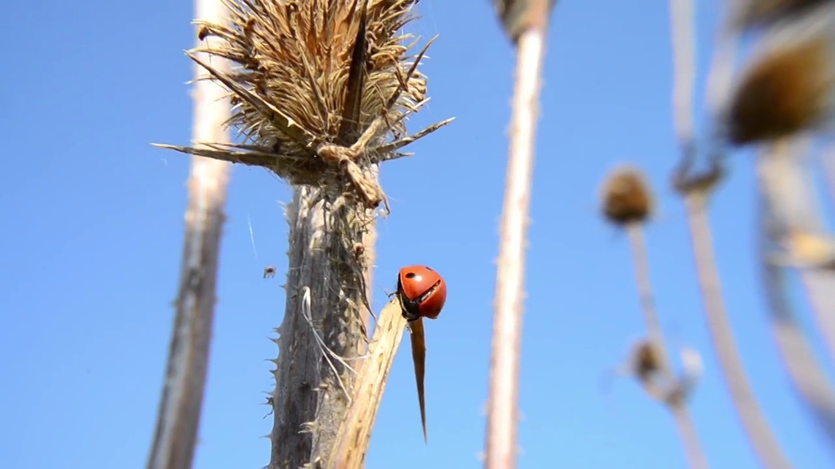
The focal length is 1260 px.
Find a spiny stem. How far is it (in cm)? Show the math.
Position in the image: (512, 258)
Edge pixels: (498, 468), (532, 27)
Size in pixels = sqrt((532 - 498)^2 + (468 - 27)^2) = 442 px
Physical size: about 12.0 cm
Distance = focal length * physical size / size in pixels = 1260 * 12.0 / 442 = 34.2 cm
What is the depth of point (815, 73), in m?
0.307
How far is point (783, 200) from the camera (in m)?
0.313
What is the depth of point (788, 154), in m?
0.315
